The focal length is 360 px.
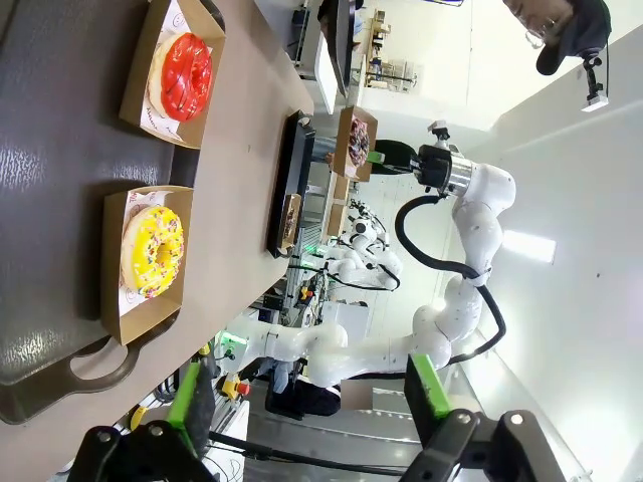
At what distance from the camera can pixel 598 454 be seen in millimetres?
1131

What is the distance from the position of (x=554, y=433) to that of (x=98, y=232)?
2.211 meters

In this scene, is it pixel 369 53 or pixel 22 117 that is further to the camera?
pixel 369 53

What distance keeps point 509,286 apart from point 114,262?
280.3 centimetres

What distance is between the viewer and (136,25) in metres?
0.259

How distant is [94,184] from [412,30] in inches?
176.32

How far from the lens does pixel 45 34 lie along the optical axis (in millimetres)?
166

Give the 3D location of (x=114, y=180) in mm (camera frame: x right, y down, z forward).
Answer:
(-189, -60, 292)

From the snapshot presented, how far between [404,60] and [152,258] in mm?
4229

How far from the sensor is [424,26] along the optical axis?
371.6 centimetres

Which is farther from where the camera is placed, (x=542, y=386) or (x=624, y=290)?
(x=542, y=386)

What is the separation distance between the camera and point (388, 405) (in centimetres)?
440.4

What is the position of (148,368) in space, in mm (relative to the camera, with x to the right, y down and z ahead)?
(-219, 155, 408)

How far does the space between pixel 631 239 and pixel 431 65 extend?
324.2 centimetres

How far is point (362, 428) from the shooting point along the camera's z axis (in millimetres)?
4041

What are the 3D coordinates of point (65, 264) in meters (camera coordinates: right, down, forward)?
(-0.208, 0.016, 0.246)

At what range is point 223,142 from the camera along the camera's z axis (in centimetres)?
52.8

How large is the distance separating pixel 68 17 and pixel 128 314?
28.4 centimetres

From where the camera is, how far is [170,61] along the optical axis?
28.3 centimetres

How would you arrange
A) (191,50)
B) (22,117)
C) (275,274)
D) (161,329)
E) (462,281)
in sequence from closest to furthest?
(22,117)
(191,50)
(161,329)
(462,281)
(275,274)

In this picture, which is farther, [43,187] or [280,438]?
[280,438]

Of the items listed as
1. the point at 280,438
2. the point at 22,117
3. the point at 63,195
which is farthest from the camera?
the point at 280,438

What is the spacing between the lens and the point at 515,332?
229.9 cm
